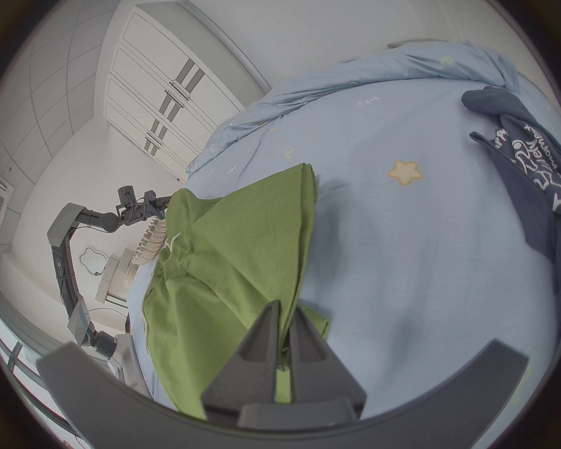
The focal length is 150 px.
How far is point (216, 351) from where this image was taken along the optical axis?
0.107 meters

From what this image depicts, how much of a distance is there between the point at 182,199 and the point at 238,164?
0.221 metres

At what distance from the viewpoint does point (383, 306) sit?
0.086 m

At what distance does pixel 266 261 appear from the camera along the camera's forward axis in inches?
4.19

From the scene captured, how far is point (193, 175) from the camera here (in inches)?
37.58

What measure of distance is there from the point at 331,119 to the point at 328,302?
13.11 inches

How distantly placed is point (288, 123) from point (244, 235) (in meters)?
0.426

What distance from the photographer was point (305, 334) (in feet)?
0.203

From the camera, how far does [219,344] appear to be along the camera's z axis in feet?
0.372

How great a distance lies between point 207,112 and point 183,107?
251 mm

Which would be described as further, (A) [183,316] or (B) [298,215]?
(A) [183,316]

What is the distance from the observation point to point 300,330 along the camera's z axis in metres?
0.064

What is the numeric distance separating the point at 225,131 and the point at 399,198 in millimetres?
857

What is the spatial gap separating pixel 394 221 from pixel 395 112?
0.207 meters

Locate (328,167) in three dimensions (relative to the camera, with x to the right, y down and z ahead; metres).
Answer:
(0.067, -0.079, 0.198)

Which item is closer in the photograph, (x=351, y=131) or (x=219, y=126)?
(x=351, y=131)

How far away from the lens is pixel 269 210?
0.411 ft

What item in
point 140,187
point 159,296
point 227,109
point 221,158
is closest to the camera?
point 159,296

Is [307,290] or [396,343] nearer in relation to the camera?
[396,343]

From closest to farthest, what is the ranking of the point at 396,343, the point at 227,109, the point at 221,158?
the point at 396,343 < the point at 221,158 < the point at 227,109

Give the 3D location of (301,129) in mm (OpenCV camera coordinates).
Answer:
(49, -224, 325)

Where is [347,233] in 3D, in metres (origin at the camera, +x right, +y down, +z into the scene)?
(0.062, 0.008, 0.135)

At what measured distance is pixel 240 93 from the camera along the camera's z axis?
93.6 cm
